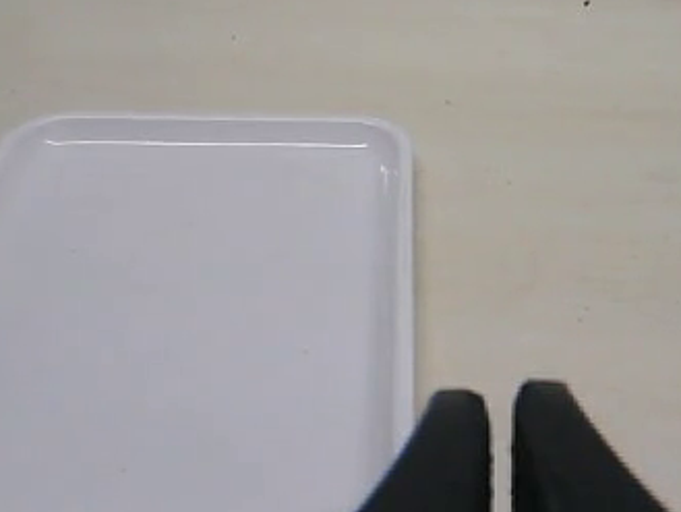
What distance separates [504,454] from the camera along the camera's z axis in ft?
0.39

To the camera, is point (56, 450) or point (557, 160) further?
point (557, 160)

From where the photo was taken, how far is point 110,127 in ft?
1.71

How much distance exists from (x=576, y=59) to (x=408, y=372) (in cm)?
29.4

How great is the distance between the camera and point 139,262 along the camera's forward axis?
442mm

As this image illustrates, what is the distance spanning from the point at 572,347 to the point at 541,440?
300 millimetres

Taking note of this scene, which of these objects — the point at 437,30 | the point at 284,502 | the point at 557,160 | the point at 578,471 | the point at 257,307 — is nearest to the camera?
the point at 578,471

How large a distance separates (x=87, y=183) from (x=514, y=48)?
0.860ft

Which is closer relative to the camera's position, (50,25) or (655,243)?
(655,243)

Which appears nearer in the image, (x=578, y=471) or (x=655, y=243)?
(x=578, y=471)

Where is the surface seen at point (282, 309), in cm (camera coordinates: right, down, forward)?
(-2.3, 2.1, 41.3)

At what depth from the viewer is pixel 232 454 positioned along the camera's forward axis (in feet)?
1.16

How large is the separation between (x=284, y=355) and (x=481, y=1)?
0.36 meters

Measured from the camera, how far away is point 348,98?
0.56 meters

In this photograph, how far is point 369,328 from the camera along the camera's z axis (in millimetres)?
402

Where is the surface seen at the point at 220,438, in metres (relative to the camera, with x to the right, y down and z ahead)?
(-0.041, 0.062, 0.361)

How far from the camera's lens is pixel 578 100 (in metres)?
0.55

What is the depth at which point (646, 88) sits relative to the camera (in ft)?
1.84

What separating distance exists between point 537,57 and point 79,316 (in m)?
0.31

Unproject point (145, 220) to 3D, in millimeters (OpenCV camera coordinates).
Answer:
(-85, -16, 465)

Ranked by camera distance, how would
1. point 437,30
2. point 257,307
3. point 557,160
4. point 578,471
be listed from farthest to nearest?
point 437,30 → point 557,160 → point 257,307 → point 578,471

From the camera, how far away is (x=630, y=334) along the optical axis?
15.56 inches

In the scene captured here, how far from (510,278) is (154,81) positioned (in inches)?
9.97
